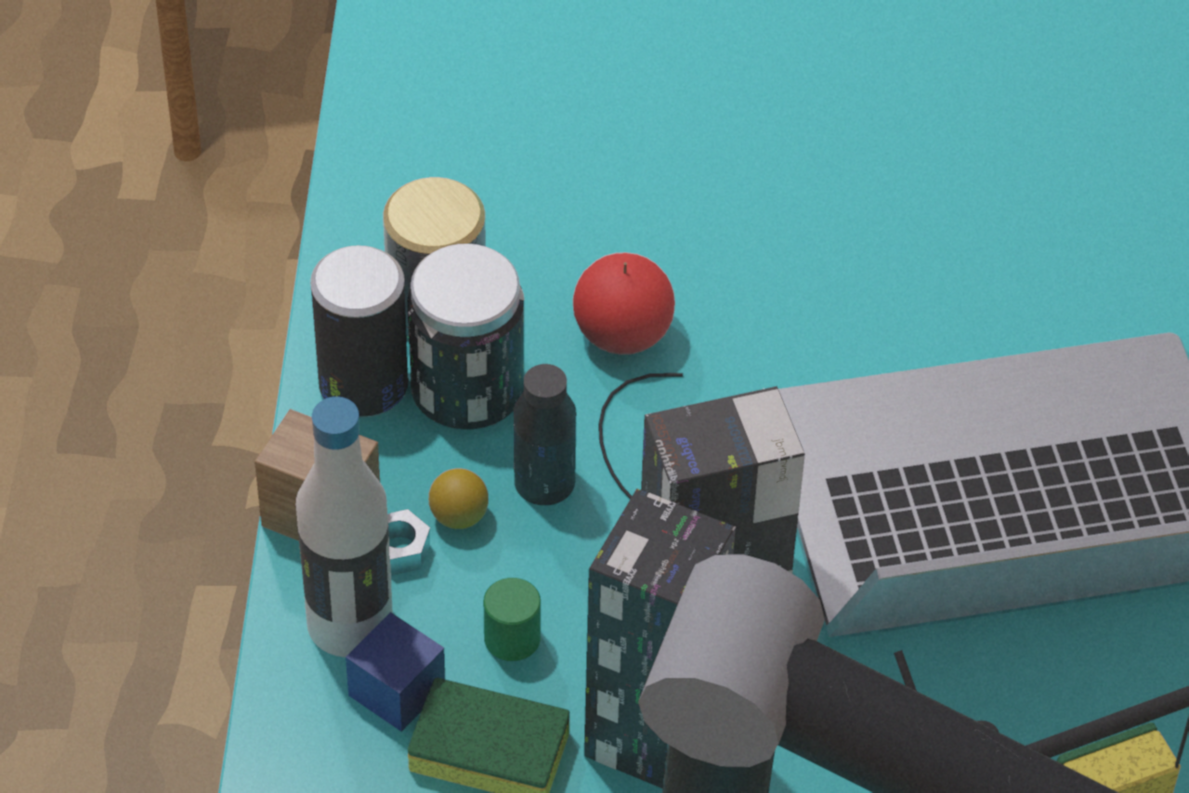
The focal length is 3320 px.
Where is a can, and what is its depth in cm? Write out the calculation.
Pixel: (360, 328)
Edges: (315, 334), (405, 328)
Size in the image = √((405 − 315)² + (334 − 328)²) = 90 px
Real size ≈ 6.4 cm
Depth = focal length × real size / size in the image = 3320 × 6.4 / 90 = 236.1 cm
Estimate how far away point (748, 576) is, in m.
1.603
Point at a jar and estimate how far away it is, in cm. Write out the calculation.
Pixel: (466, 336)
Edges: (465, 244), (465, 429)
Size in the image = 429 − 244 = 185 px
Real size ≈ 13.7 cm
Depth = focal length × real size / size in the image = 3320 × 13.7 / 185 = 245.9 cm
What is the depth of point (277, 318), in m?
3.263
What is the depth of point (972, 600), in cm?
224.5
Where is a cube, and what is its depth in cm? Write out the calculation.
Pixel: (394, 670)
Edges: (367, 708), (420, 631)
Size in the image = √((420 − 367)² + (708 − 631)²) = 93 px
Real size ≈ 6.4 cm
Depth = focal length × real size / size in the image = 3320 × 6.4 / 93 = 228.5 cm
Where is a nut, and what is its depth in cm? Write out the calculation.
Pixel: (412, 532)
Edges: (407, 510), (411, 570)
Size in the image = √((411 − 407)² + (570 − 510)²) = 60 px
Real size ≈ 4.4 cm
Depth = focal length × real size / size in the image = 3320 × 4.4 / 60 = 243.5 cm
